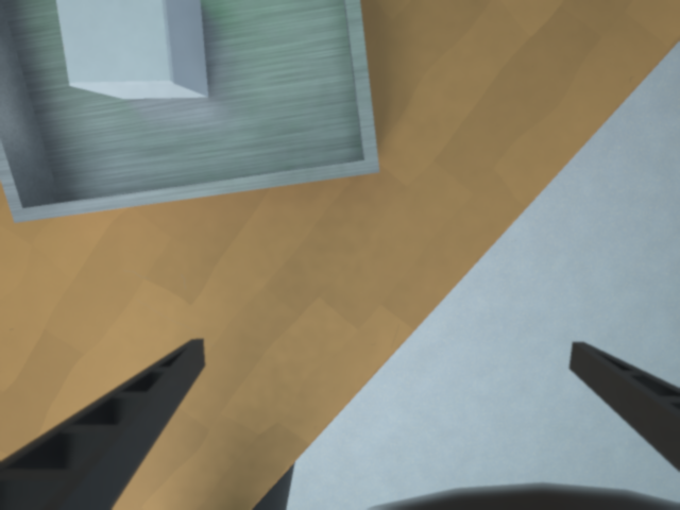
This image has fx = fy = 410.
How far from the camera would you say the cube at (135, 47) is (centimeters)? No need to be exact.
16 centimeters
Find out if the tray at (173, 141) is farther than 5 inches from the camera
yes
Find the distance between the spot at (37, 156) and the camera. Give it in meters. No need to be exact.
0.20 meters
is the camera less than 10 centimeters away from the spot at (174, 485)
no
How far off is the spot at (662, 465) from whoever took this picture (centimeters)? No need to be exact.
124 centimeters
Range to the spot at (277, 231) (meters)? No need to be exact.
0.22 meters
